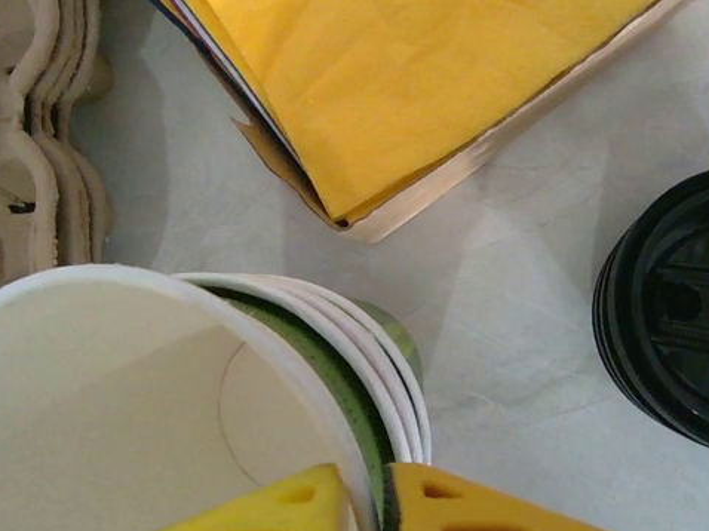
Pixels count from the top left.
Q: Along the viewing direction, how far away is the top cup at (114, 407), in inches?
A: 5.4 inches.
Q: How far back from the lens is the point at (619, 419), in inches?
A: 9.2 inches.
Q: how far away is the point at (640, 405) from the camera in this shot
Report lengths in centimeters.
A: 20.9 centimeters.
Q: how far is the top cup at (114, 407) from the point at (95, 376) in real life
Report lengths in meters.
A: 0.012 meters.
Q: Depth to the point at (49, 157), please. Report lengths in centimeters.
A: 22.2 centimeters.
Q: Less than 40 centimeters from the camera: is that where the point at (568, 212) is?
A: Yes.
